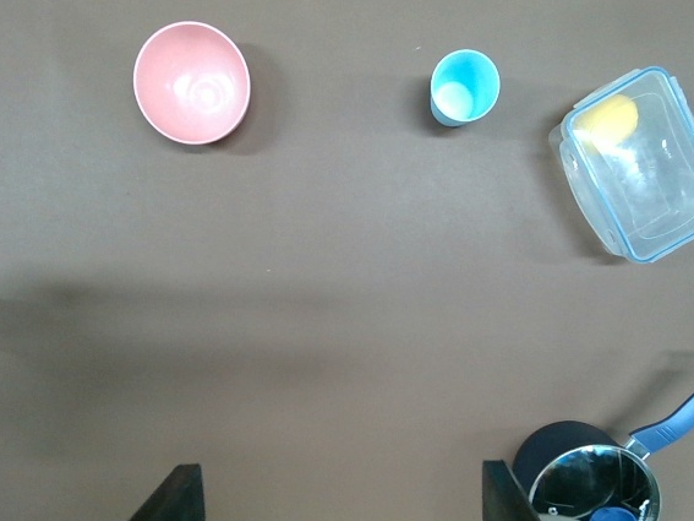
Question: What's the minimum gripper opening that fits around the brighter cup near column 464, row 81 in inches?
Answer: In reality, the brighter cup near column 464, row 81 is 3.2 in wide.

Question: Compute the depth of the brighter cup near column 464, row 81 in camera coordinates. (in inches)
Answer: The brighter cup near column 464, row 81 appears at a camera distance of 23.0 in.

